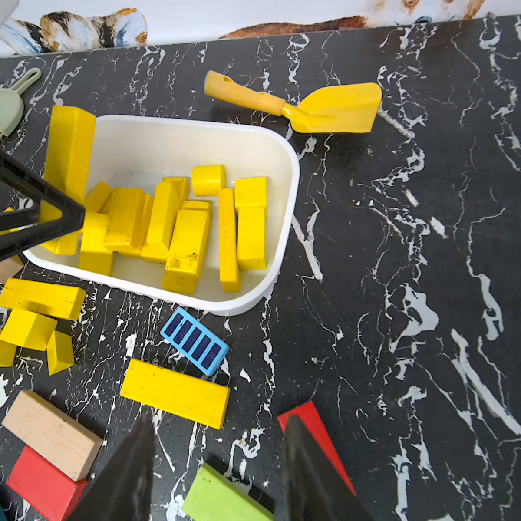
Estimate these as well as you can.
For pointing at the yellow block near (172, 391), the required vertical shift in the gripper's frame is down.
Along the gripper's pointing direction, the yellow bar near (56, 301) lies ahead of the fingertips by 184 millimetres.
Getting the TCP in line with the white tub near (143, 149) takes 88 millimetres left and 49 millimetres up.
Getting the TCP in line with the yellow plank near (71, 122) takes 99 millimetres left and 80 millimetres up.
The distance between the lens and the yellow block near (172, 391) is 243 millimetres.
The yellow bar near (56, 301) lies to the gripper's left.
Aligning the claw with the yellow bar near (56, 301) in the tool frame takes 166 millimetres left and 75 millimetres down.
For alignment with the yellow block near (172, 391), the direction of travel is left.
